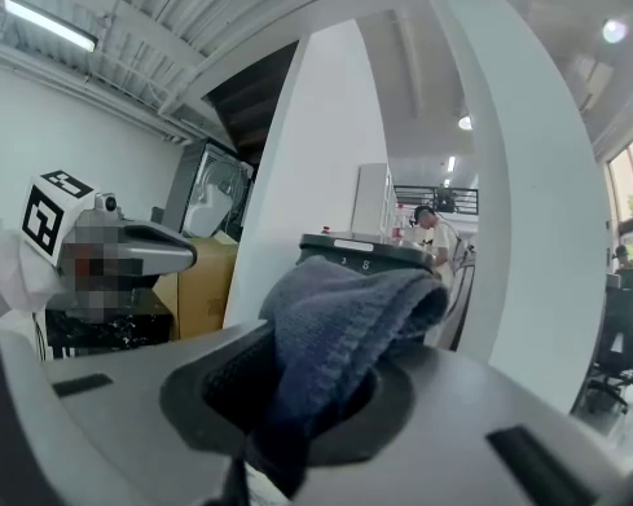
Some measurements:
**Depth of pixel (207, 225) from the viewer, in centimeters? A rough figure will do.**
roughly 142 cm

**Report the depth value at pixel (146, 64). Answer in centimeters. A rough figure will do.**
roughly 105 cm

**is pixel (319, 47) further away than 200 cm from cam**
nope

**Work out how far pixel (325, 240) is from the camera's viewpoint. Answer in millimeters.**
roughly 670 mm

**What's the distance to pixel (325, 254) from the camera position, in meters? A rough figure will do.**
roughly 0.73 m

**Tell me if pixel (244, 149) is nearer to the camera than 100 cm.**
nope

